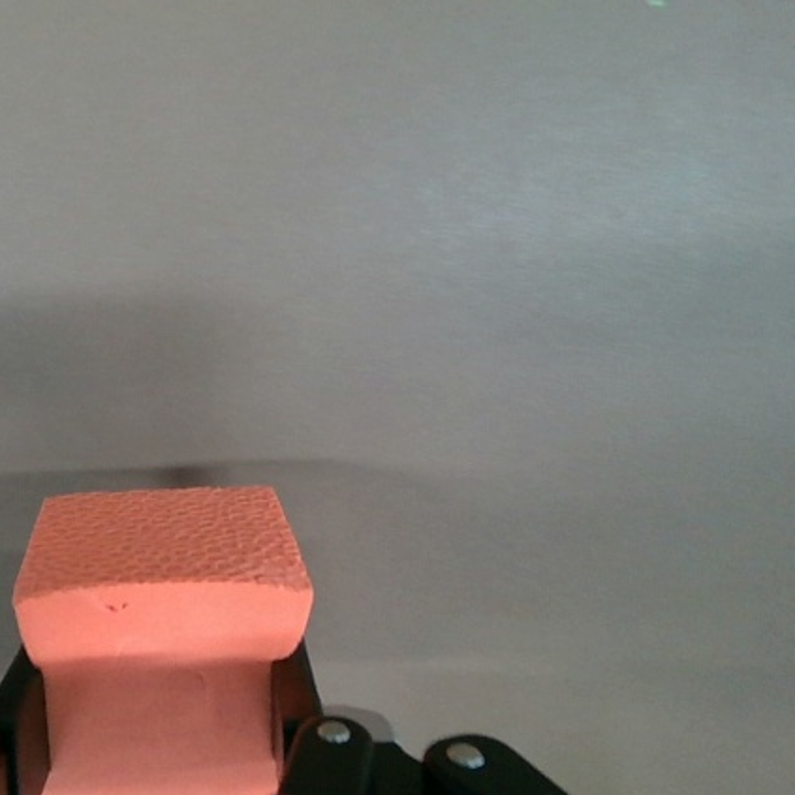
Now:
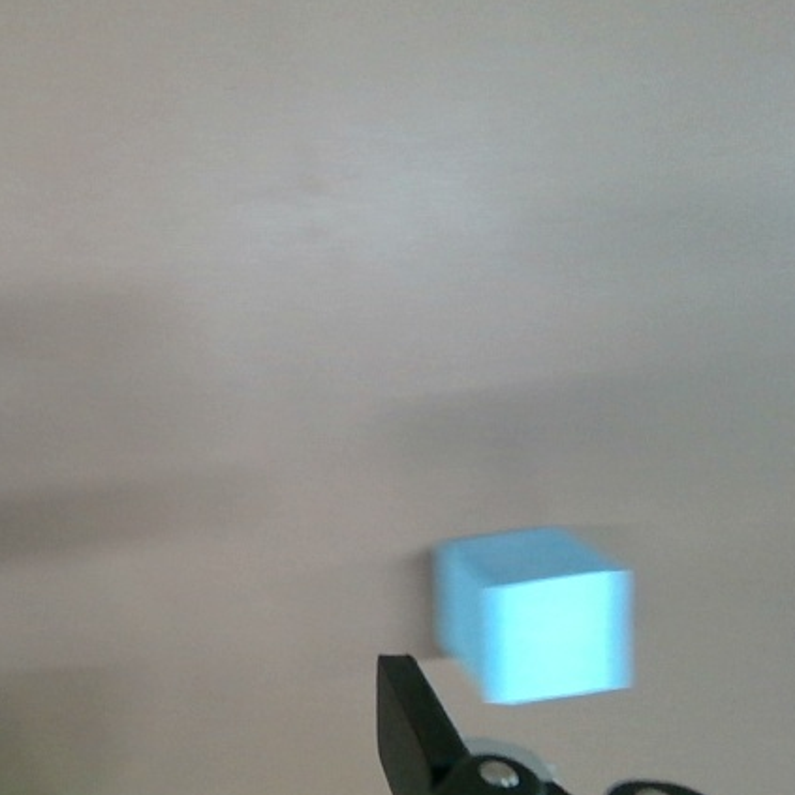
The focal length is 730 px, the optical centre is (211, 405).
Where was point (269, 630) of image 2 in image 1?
out of view
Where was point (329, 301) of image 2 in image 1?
out of view
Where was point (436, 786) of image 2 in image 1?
on the gripper
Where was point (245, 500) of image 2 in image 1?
out of view
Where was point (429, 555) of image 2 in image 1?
out of view
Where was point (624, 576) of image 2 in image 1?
out of view
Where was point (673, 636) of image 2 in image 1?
out of view
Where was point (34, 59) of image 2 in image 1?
out of view
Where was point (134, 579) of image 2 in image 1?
out of view
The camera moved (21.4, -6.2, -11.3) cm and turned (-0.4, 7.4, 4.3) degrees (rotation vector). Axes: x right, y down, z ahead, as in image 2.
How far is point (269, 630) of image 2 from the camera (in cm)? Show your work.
Match in image 1: out of view, so can't triangulate
Depth ≈ 37.8 cm
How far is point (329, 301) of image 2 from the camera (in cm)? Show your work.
Match in image 1: out of view, so can't triangulate
Depth ≈ 34.9 cm
